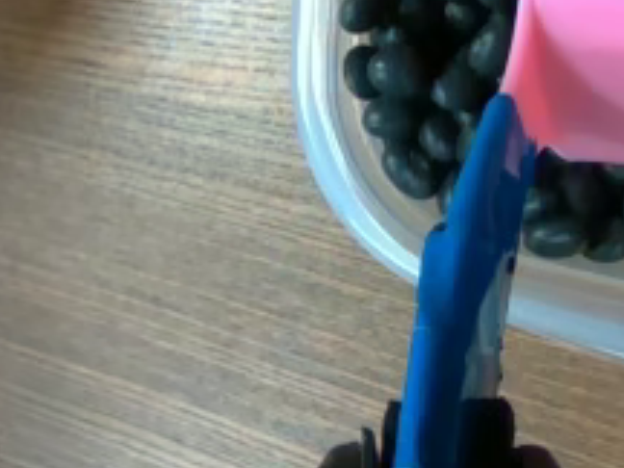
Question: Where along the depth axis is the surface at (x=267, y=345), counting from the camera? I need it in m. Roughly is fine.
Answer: 0.26

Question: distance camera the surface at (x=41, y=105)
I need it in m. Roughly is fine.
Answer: 0.29

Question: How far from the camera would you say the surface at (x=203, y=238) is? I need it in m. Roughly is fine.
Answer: 0.27

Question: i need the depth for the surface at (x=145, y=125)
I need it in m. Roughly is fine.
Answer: 0.27

